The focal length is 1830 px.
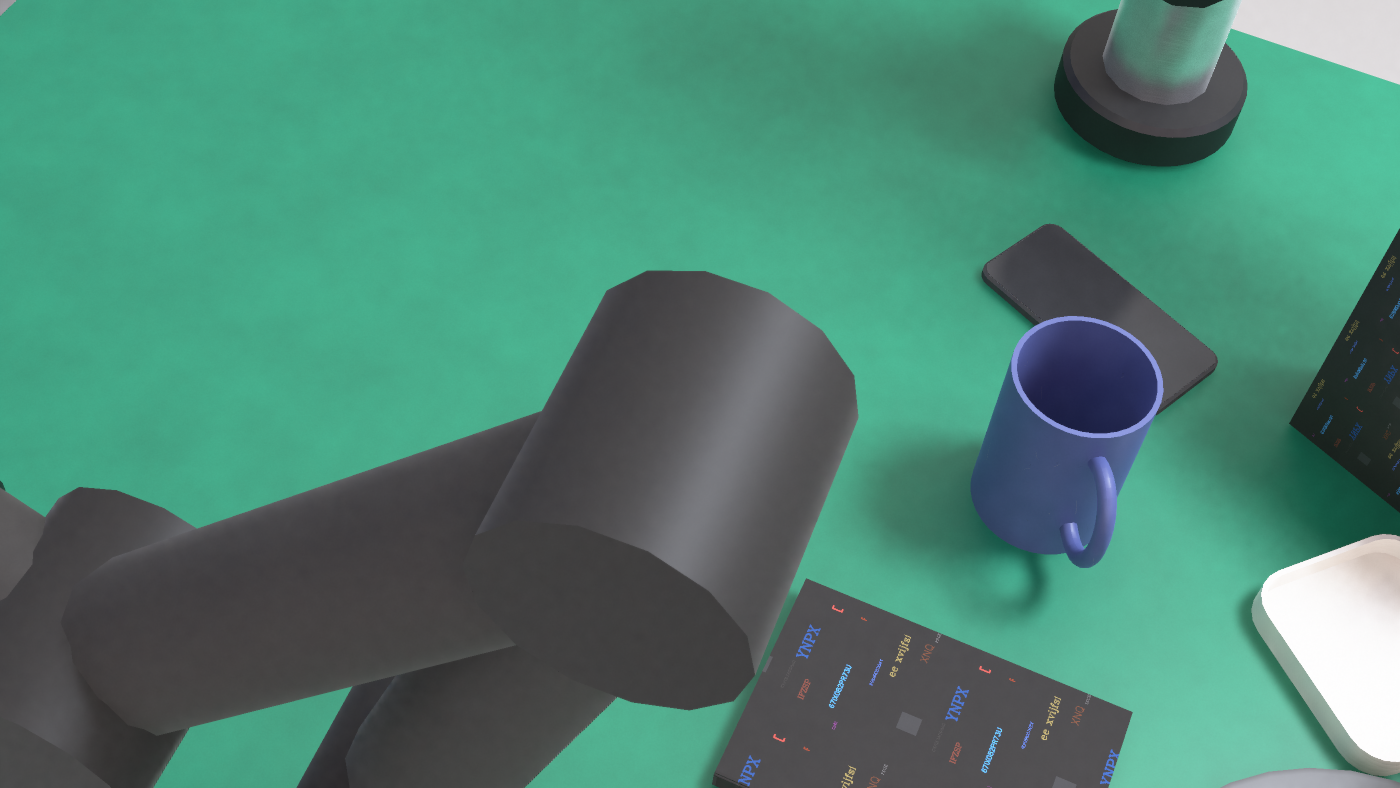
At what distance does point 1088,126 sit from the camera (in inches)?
47.49

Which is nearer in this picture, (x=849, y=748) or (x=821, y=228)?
(x=849, y=748)

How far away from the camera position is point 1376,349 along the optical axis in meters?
1.005

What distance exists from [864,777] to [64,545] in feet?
1.421

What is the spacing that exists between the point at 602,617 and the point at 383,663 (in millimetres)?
102

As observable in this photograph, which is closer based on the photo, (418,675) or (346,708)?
(418,675)

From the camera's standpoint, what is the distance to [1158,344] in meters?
1.109

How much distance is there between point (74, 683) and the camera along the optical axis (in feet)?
2.044

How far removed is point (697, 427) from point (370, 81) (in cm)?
78.1

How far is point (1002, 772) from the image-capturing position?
928mm

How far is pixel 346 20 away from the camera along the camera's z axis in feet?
4.068

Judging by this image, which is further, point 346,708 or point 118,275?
point 118,275

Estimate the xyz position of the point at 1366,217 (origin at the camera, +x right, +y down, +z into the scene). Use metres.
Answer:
(0.437, -0.116, 1.197)

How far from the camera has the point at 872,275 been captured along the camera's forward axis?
1.137 m

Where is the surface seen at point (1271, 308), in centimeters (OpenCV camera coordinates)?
(35.8, -5.4, 114.4)

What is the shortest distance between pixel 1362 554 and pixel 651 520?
68.6cm

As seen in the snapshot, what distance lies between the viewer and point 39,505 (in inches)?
39.22
